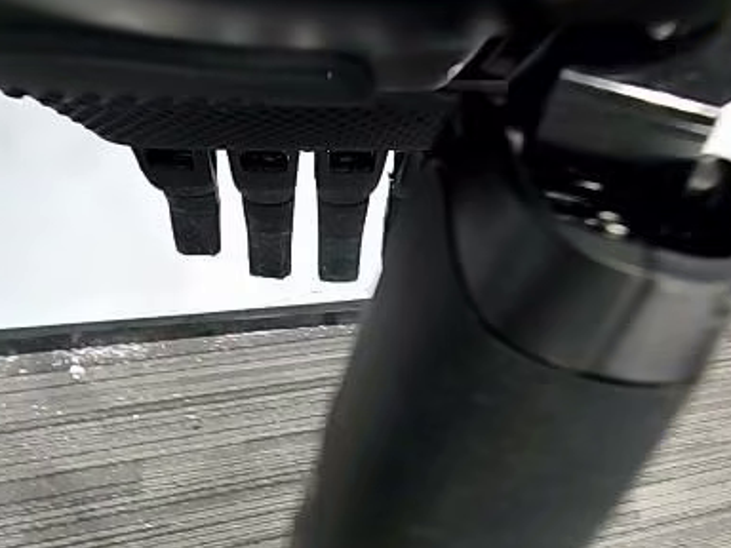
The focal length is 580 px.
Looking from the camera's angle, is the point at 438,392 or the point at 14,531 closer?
the point at 438,392

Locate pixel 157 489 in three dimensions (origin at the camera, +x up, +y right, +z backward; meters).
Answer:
(-0.205, -0.199, -0.540)

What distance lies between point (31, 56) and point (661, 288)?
0.06 metres

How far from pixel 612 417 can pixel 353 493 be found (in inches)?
1.16

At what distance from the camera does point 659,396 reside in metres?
0.06

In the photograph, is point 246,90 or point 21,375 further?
point 21,375

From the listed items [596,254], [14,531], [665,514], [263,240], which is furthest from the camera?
[665,514]

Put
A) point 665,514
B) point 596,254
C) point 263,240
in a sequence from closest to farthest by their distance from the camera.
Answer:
point 596,254, point 263,240, point 665,514

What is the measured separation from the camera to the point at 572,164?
62mm

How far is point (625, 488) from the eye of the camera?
2.57 inches

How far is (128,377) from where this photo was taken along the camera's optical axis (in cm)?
55.1

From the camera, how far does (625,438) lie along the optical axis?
0.194 feet

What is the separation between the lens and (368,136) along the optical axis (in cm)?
8.7

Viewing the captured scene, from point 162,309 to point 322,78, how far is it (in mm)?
550

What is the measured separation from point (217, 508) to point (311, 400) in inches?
5.34

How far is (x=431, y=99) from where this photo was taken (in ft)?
0.24

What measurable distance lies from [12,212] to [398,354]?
479 mm

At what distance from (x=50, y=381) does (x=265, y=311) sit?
216 millimetres

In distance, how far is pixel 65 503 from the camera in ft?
1.69

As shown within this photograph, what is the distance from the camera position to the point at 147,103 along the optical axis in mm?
77

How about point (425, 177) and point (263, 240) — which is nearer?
point (425, 177)

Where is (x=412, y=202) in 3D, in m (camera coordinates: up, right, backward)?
(0.008, 0.005, -0.061)

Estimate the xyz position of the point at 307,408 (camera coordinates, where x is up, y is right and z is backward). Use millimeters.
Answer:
(-138, -61, -595)
